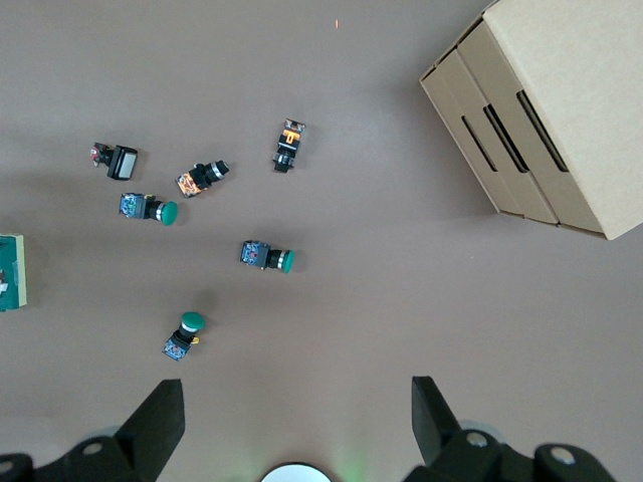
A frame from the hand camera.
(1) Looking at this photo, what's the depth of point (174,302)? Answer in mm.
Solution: The range from the camera to point (174,302) is 650mm.
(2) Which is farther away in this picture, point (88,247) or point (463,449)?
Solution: Ranking point (88,247) and point (463,449) by depth, the farther comes out as point (88,247).
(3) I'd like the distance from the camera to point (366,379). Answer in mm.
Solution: The camera depth at point (366,379) is 671mm.
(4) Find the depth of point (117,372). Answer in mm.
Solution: Relative to the camera, point (117,372) sits at a depth of 676mm.
